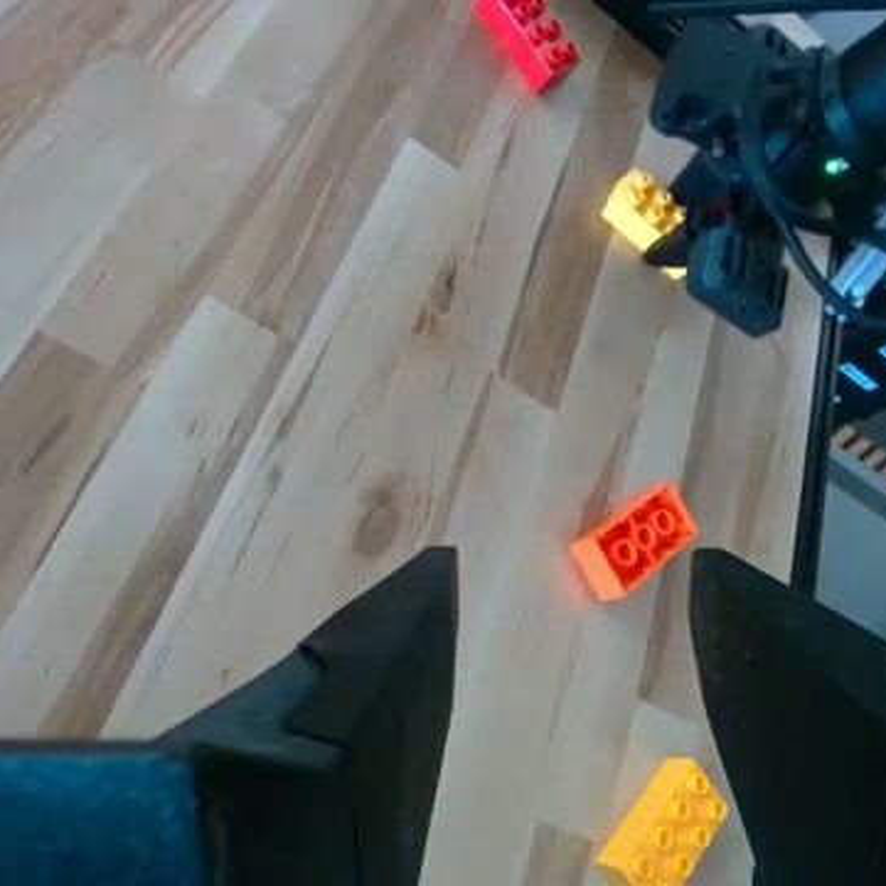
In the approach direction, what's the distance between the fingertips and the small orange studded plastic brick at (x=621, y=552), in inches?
Depth-wise, along the approach, the small orange studded plastic brick at (x=621, y=552) lies in front of the fingers by 10.1 inches.

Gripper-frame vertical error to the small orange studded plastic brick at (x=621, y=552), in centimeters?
The up/down move of the end effector in its own frame that lines it up with the small orange studded plastic brick at (x=621, y=552) is 12.6 centimeters down.

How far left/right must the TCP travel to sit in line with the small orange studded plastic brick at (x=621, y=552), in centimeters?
For the fingers to line up with the small orange studded plastic brick at (x=621, y=552), the hand should shift 4.1 centimeters right.

